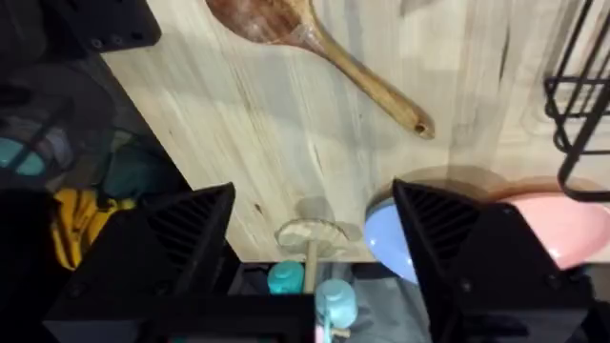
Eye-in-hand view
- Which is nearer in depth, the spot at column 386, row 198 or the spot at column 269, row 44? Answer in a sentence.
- The spot at column 269, row 44 is in front.
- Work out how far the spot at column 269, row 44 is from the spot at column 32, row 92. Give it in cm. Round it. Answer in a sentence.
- That's roughly 138 cm.
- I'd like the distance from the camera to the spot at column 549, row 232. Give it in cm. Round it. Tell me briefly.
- 43 cm.
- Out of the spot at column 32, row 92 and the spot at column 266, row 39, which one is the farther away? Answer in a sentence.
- That would be the spot at column 32, row 92.
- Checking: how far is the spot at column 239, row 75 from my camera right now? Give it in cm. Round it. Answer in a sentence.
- The spot at column 239, row 75 sits about 32 cm away.
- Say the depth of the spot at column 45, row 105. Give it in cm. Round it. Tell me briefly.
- About 130 cm.
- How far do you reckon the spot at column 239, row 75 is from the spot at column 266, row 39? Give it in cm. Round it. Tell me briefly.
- Best guess: 5 cm.
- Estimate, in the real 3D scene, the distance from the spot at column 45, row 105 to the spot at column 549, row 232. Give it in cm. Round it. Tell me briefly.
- Close to 158 cm.
